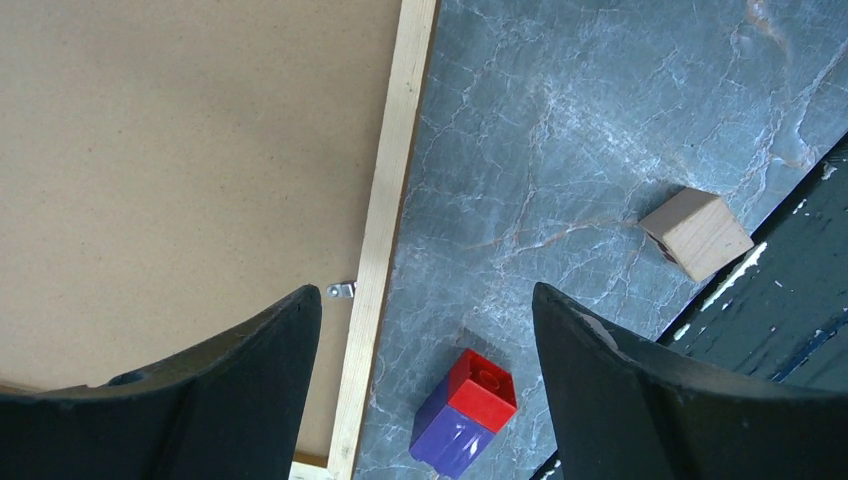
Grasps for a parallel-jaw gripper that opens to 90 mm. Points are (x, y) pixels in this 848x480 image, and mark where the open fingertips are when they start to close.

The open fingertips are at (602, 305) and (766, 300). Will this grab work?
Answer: No

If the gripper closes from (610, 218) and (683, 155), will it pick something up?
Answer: No

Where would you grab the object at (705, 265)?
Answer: [[638, 261], [731, 195]]

